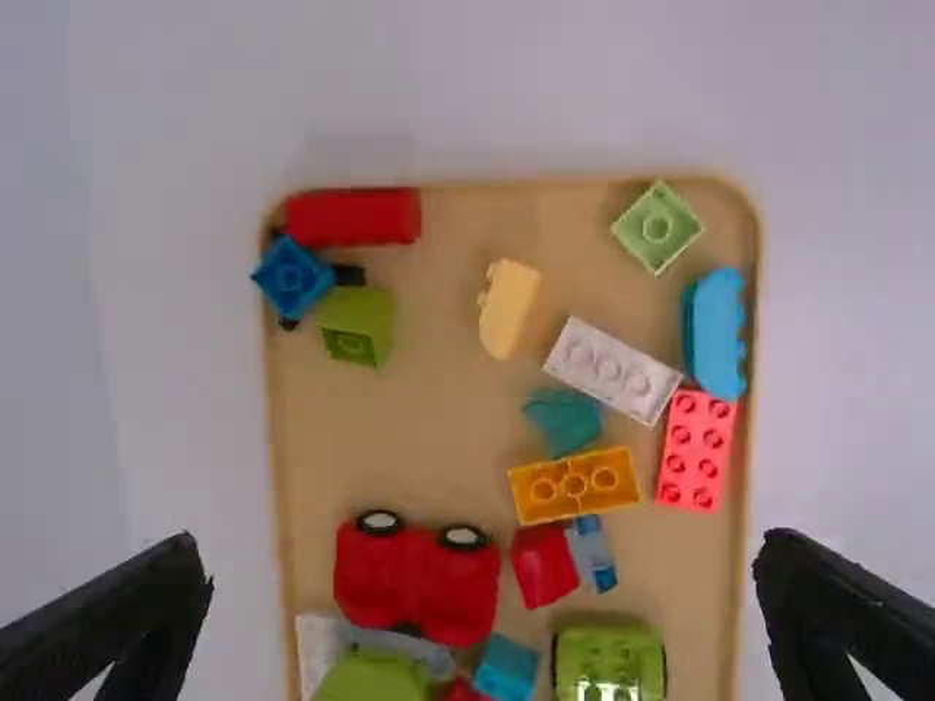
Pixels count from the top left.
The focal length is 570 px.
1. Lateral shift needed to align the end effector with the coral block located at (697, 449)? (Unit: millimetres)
110 mm to the right
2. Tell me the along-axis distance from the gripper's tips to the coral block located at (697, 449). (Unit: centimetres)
16.8 cm
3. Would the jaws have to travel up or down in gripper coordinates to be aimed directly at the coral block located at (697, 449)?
down
